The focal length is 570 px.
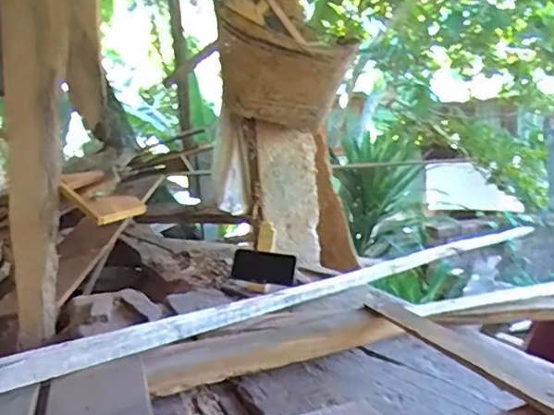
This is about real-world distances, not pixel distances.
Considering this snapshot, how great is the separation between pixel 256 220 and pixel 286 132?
25.0 cm

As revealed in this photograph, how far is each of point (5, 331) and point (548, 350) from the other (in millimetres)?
1414

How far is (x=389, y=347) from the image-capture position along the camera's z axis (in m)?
0.96

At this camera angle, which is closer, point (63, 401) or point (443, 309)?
point (63, 401)

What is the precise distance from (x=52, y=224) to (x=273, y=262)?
1.647 ft

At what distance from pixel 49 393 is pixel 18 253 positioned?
1.695 ft

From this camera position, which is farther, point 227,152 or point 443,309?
point 227,152

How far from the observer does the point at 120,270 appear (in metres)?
2.26

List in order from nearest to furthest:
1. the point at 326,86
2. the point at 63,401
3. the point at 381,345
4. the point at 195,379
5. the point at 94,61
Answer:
1. the point at 63,401
2. the point at 195,379
3. the point at 381,345
4. the point at 94,61
5. the point at 326,86

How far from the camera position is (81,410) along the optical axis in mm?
713

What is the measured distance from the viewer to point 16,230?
119.3 cm

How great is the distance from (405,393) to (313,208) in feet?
2.62

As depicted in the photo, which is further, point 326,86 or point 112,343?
point 326,86

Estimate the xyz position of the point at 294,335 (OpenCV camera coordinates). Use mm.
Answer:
(28, 203, 899)

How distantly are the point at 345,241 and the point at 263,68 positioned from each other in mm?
691

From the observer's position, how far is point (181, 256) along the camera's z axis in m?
2.17

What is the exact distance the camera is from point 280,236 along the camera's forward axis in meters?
1.49

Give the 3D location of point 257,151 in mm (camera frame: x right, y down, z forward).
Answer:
(-51, -148, 1489)

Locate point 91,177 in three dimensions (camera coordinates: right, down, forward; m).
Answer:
(-0.430, -0.069, 1.321)

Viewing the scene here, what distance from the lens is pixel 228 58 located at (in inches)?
50.28

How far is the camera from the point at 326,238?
171.2 centimetres

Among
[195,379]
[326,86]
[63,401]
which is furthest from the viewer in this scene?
[326,86]

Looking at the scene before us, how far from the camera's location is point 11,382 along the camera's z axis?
2.605ft
